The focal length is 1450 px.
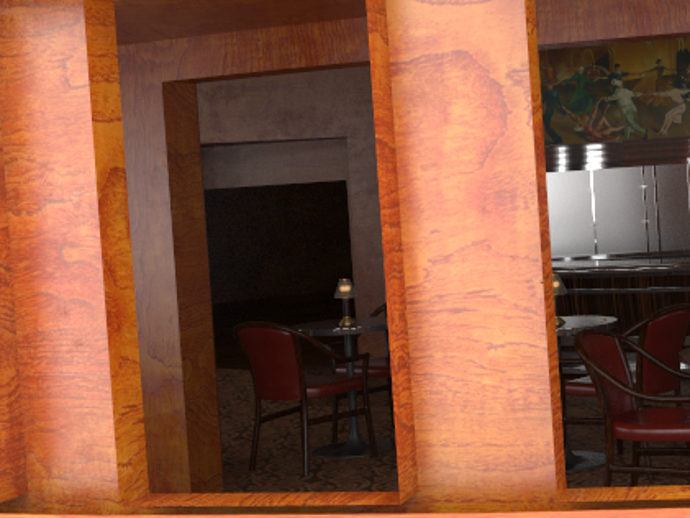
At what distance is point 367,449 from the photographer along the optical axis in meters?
8.21

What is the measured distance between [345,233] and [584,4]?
22910 mm

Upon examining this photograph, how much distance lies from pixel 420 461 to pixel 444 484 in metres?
0.09

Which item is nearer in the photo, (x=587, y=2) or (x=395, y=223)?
(x=395, y=223)

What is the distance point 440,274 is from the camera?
3.99 meters

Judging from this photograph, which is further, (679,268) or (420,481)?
(679,268)

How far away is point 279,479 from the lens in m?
7.64

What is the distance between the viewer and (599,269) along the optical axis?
12887mm

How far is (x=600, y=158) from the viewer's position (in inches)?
606

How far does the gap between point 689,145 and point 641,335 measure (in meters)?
8.95

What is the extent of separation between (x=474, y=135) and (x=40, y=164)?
1.35 m

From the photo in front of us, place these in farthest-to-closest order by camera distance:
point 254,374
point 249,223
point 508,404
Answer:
point 249,223, point 254,374, point 508,404

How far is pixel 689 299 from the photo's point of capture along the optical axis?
12756mm

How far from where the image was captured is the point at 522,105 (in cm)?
389

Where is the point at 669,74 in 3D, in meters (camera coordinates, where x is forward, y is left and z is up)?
(15.31, -3.48, 1.98)

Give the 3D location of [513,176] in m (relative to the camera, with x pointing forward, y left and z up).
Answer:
(3.91, -0.46, 0.22)

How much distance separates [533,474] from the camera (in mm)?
3944

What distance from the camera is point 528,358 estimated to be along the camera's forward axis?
3.93 metres

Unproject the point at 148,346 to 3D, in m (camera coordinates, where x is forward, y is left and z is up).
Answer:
(7.34, 0.96, -0.43)

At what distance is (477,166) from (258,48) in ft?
10.3

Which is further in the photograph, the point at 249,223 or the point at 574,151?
the point at 249,223

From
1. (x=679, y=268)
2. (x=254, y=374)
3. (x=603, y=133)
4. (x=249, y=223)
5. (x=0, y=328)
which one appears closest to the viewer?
(x=0, y=328)

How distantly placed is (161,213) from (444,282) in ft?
11.4
